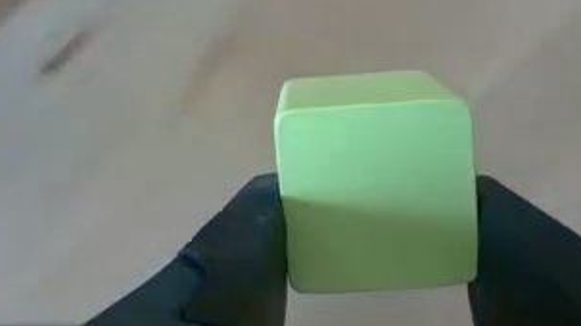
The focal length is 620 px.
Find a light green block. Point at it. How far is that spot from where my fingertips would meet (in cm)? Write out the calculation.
Where the fingertips would meet: at (376, 210), depth ≈ 11.0 cm
Light green block: at (376, 169), depth ≈ 9.0 cm
Forward = object depth - fingertip depth = 9.0 - 11.0 = -2.0 cm
Right of the fingertips ≈ -0.2 cm
Down from the fingertips ≈ -0.9 cm
Total distance = sqrt(forward^2 + right^2 + down^2) = sqrt((-2.0)^2 + (-0.2)^2 + (-0.9)^2) = 2.2 cm
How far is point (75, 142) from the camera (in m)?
0.128
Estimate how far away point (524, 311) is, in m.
0.075
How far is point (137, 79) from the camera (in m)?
0.130
